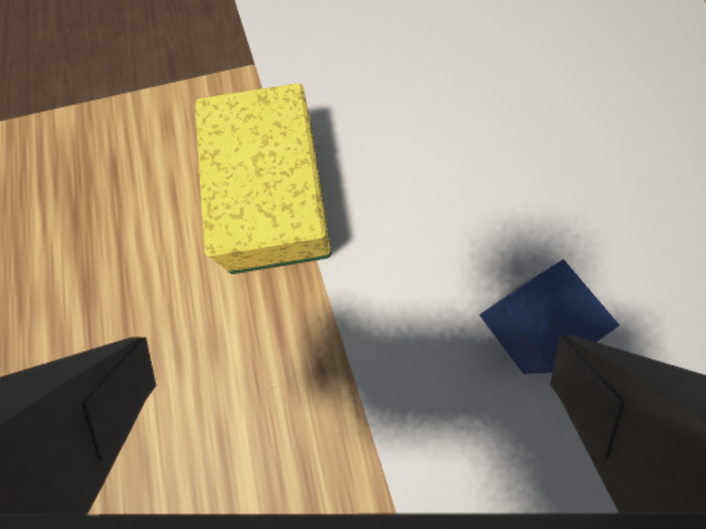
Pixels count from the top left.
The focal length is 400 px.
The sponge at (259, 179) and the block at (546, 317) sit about 15.7 centimetres from each other.
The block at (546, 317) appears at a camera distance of 18.9 centimetres.
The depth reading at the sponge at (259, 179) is 21.3 centimetres.
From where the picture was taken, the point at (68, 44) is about 117.7 centimetres away.
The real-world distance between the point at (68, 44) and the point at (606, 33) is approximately 142.9 centimetres.
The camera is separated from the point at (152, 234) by 24.9 centimetres.
